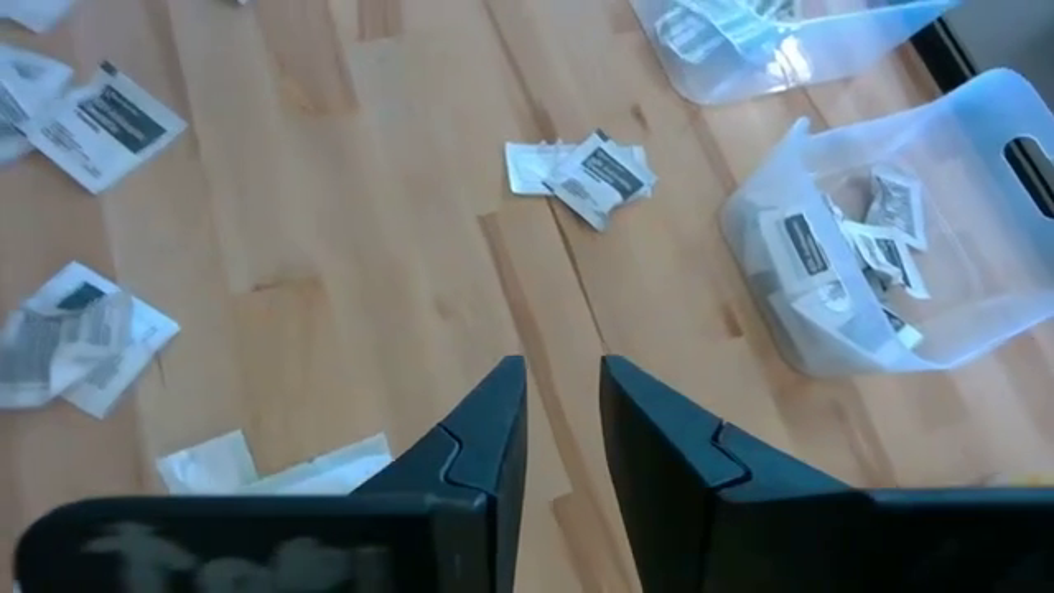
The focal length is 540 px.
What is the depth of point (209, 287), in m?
0.26
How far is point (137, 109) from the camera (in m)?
0.28
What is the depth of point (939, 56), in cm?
42.8
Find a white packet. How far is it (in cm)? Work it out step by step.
Location: (104, 129)
Edge pixels: (57, 164), (149, 94)
Span in the image = sqrt((149 - 57)**2 + (164 - 94)**2) = 116 px
Actual span ~ 5.5 cm
Distance = focal length * actual span / span in the image = 540 * 5.5 / 116 = 25.6 cm
